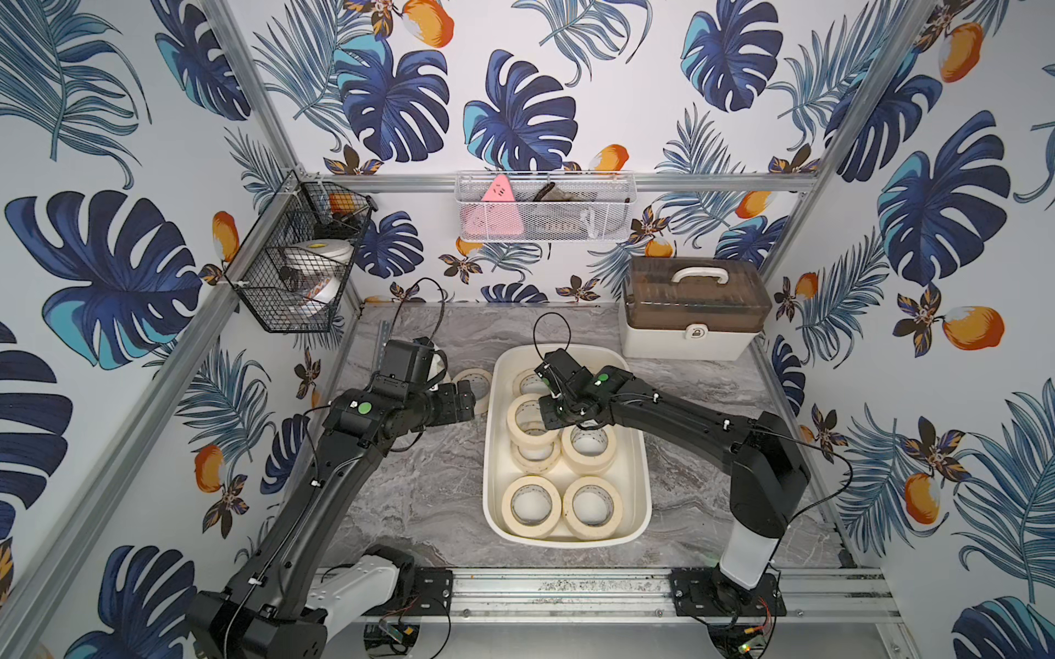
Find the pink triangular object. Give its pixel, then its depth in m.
(498, 214), 0.886 m
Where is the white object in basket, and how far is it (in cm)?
(311, 266), 82.2 cm
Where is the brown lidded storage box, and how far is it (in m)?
(695, 308), 0.937 m
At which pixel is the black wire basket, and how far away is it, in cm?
(292, 268), 82.2 cm
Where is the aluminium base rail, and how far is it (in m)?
(512, 593), 0.768 m
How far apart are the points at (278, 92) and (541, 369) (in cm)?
76.1
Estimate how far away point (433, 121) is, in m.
0.859
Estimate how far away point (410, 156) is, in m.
0.917
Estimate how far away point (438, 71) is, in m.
0.790
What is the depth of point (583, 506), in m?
0.841
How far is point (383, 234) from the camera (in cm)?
107.5
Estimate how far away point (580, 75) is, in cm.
79.3
